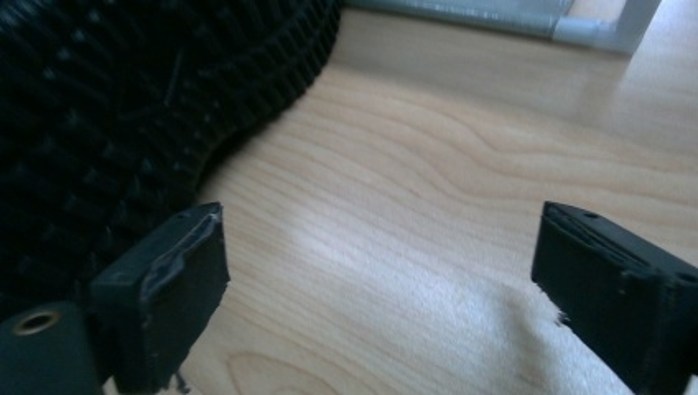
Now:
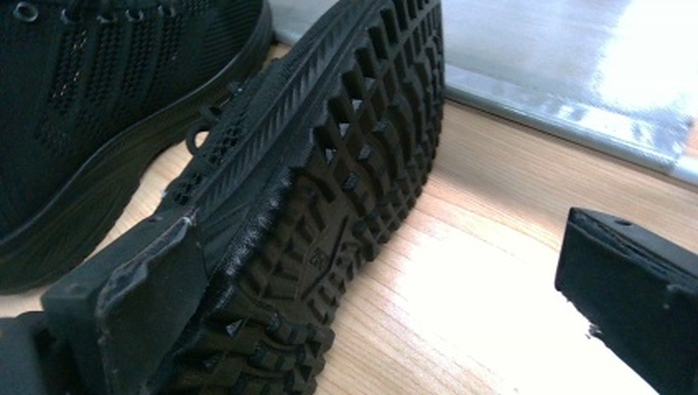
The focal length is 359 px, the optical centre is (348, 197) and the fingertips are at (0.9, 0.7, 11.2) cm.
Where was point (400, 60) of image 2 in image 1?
out of view
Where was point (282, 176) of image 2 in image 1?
out of view
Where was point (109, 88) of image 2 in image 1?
out of view
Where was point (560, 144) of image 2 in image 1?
[452, 28]
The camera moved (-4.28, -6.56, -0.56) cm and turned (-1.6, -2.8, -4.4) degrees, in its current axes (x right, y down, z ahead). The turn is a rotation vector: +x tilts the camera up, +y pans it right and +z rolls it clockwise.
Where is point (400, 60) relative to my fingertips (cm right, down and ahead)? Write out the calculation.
Match in image 1: out of view, so can't triangulate
Estimated depth ≈ 13.9 cm
Right of the camera = (x - centre x) × depth / focal length = (400 - 348) × 13.9 / 359 = 2.0 cm
Down from the camera = (y - centre y) × depth / focal length = (60 - 197) × 13.9 / 359 = -5.3 cm
From the fingertips = (right, down, depth) - fingertips = (2.0, -5.3, 13.9) - (0.9, 0.7, 11.2) = (1.1, -6.0, 2.7) cm
If I closed now, would that point be between the fingertips? no
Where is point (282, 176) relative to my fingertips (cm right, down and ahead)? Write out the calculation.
Match in image 1: out of view, so can't triangulate
Estimated depth ≈ 10.5 cm
Right of the camera = (x - centre x) × depth / focal length = (282 - 348) × 10.5 / 359 = -1.9 cm
Down from the camera = (y - centre y) × depth / focal length = (176 - 197) × 10.5 / 359 = -0.6 cm
From the fingertips = (right, down, depth) - fingertips = (-1.9, -0.6, 10.5) - (0.9, 0.7, 11.2) = (-2.8, -1.3, -0.7) cm
If I closed now, would that point be between the fingertips? maybe
